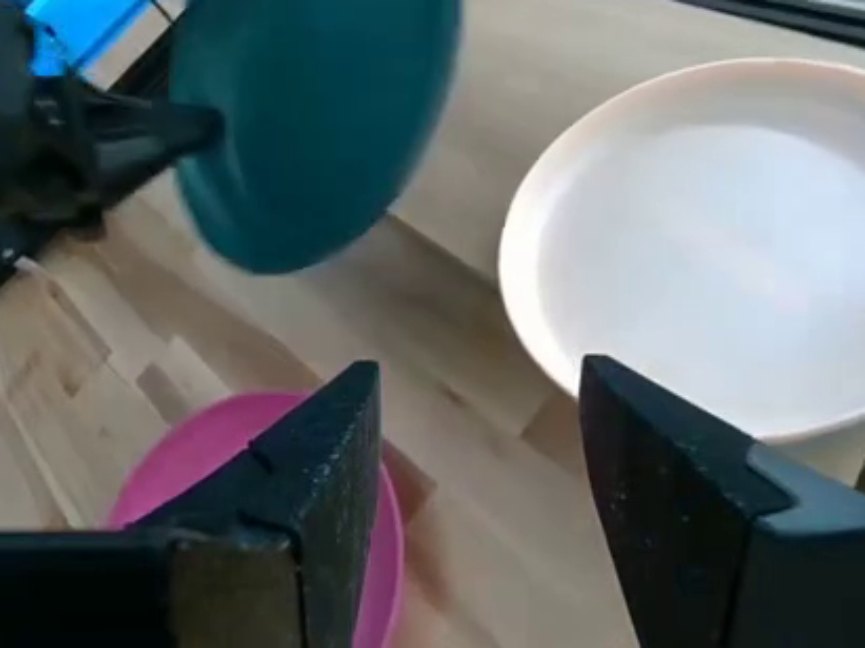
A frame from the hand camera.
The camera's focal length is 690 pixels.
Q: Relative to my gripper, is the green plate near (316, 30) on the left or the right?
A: Left.
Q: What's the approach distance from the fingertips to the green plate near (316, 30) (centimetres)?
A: 24.4 centimetres.
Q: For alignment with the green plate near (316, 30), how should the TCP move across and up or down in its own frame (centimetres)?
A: 5.9 centimetres to the left; 4.9 centimetres up.
